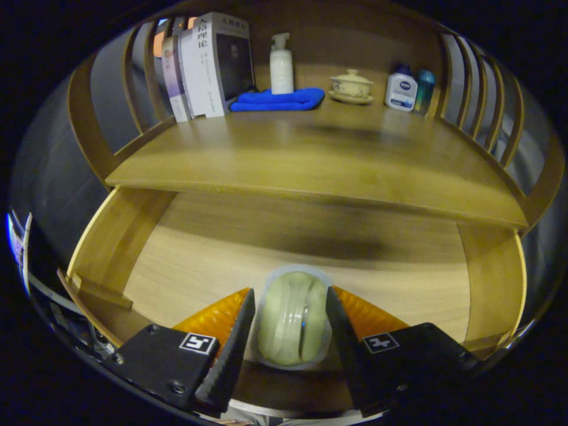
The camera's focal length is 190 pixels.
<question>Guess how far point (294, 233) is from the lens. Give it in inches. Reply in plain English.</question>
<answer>Close to 10.1 inches.</answer>
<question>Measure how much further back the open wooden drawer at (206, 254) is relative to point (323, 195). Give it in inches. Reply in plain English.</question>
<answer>About 4.6 inches further away.</answer>
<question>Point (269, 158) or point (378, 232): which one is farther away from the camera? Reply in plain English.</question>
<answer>Farther: point (378, 232)</answer>
